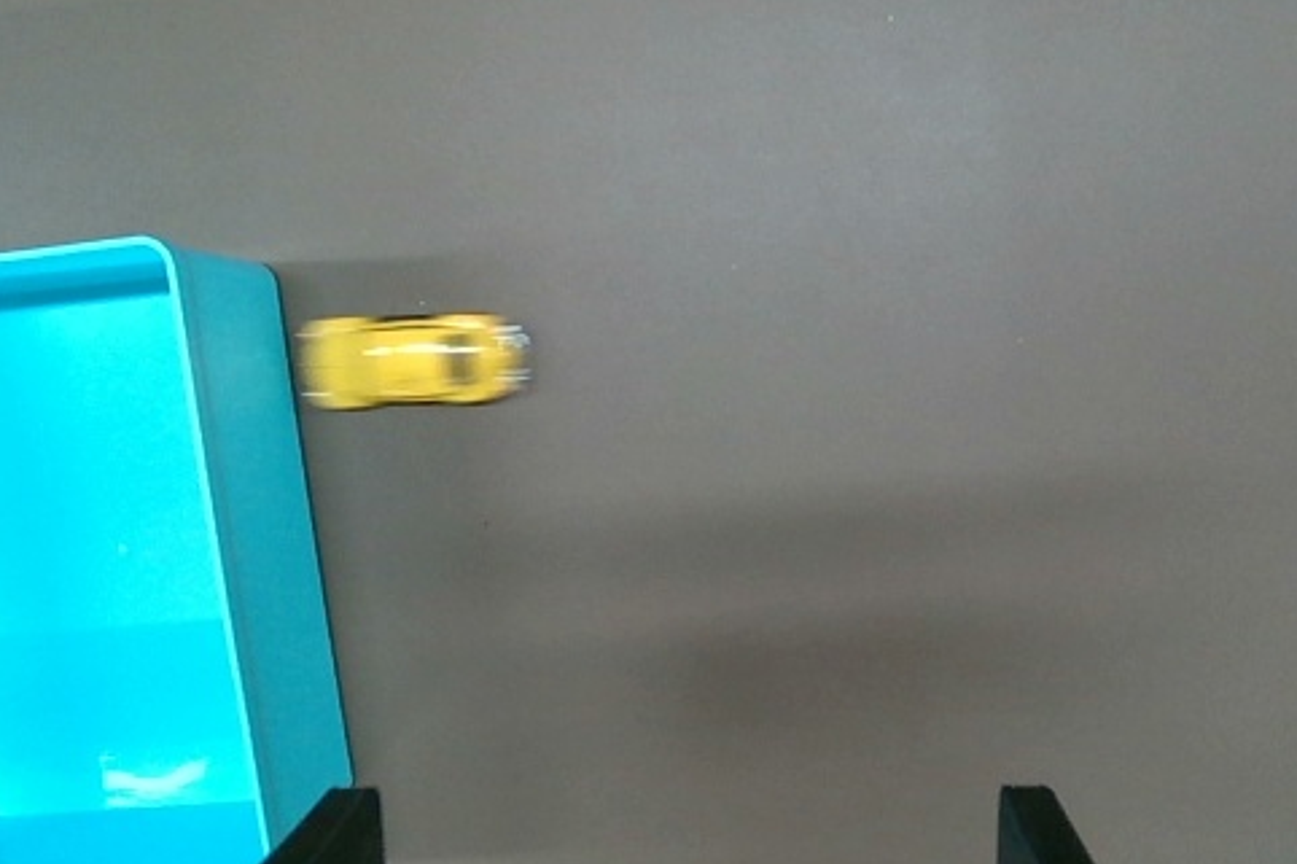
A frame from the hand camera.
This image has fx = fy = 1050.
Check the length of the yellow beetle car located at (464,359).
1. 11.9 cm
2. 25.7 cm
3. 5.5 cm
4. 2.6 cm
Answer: 1
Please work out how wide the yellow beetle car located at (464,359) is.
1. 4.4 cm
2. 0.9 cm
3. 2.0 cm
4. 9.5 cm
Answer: 1
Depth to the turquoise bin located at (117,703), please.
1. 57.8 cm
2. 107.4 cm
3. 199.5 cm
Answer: 1
